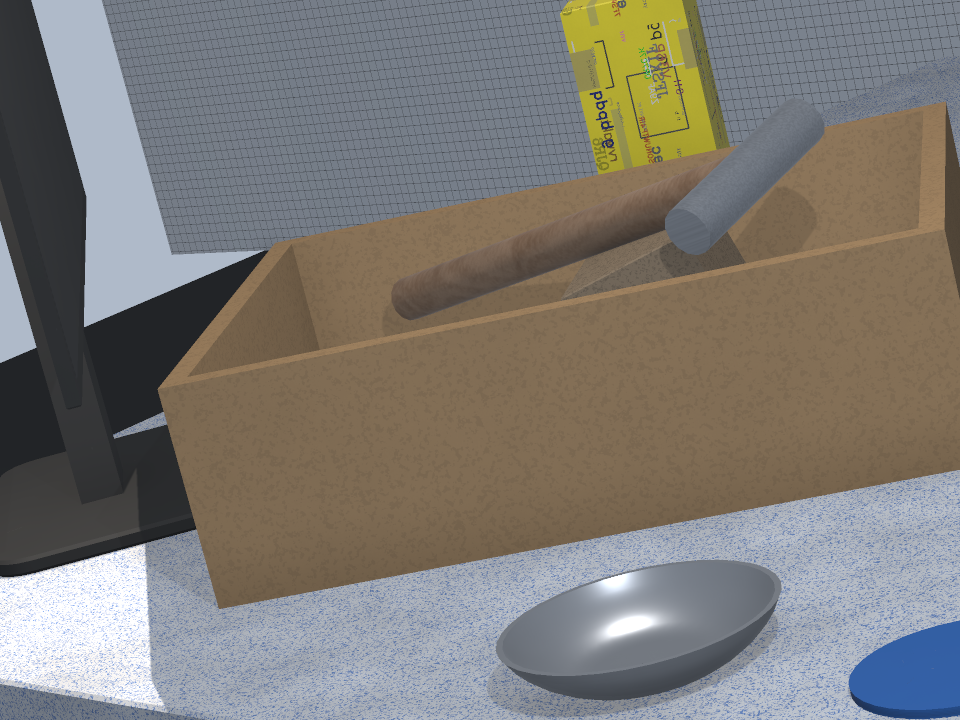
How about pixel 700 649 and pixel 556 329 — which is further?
pixel 556 329

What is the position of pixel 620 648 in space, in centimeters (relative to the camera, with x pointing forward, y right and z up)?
(145.3, 6.3, -12.9)

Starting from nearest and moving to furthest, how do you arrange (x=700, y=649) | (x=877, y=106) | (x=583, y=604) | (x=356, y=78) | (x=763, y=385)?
(x=700, y=649) < (x=583, y=604) < (x=763, y=385) < (x=877, y=106) < (x=356, y=78)

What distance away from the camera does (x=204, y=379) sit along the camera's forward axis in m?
1.634

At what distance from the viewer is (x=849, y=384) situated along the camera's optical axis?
1588 millimetres

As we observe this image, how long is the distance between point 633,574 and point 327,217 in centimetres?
551.4

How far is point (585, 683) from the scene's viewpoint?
1371mm

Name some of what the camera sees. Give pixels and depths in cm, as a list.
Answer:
- bowl (641, 629): 146.4 cm
- hammer (627, 218): 169.8 cm

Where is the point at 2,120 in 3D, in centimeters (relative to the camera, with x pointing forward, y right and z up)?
(157.9, -23.1, 11.6)

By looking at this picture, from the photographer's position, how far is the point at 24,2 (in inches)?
80.58

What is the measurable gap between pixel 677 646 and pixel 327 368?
27.5 cm

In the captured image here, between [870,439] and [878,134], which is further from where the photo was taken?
[878,134]

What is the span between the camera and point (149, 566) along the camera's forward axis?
1772 millimetres

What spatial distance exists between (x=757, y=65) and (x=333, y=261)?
422.5 centimetres

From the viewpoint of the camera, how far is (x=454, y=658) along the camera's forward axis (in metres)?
1.507

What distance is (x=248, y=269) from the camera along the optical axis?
6977mm

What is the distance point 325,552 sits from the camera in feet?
5.415

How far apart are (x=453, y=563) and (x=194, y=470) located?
5.48 inches
